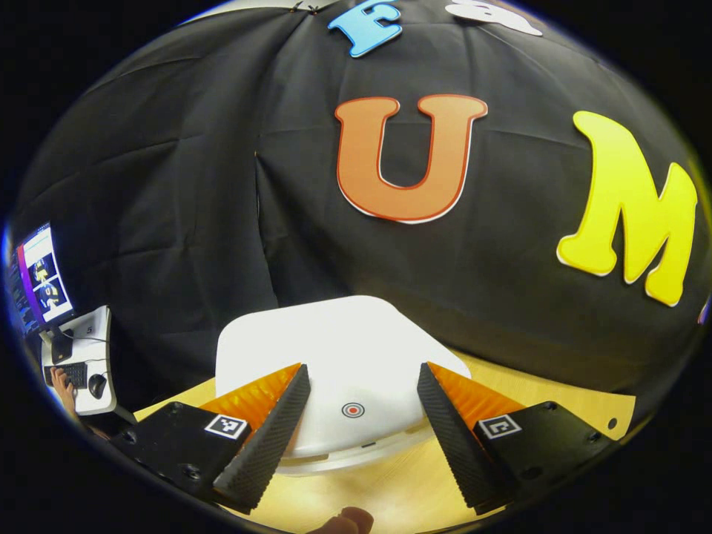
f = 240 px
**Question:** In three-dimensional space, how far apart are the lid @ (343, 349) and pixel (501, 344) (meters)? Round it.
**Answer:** They're about 0.38 meters apart.

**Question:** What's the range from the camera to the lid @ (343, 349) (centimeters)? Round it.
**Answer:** Its depth is about 18 centimeters.

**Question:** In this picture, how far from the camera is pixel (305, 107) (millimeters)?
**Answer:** 444 millimeters from the camera.

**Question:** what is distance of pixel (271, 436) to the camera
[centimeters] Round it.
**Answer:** The depth is 7 centimeters.

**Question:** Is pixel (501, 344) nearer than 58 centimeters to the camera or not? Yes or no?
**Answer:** Yes.

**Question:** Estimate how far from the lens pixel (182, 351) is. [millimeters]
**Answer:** Close to 677 millimeters.

